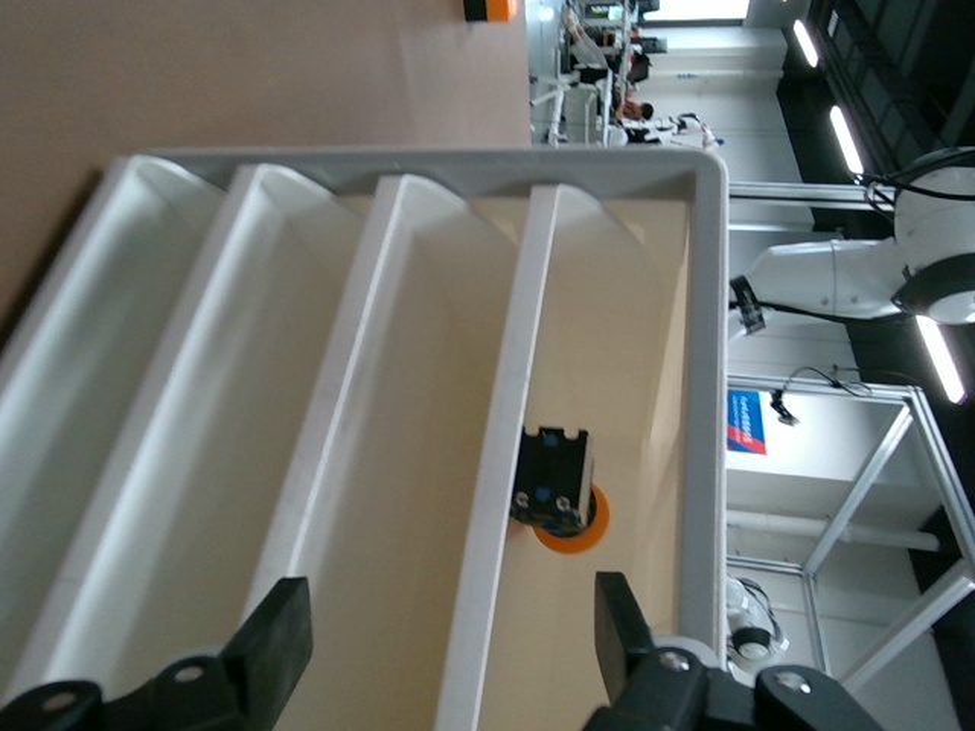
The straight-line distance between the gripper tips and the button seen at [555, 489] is 2.7 inches.
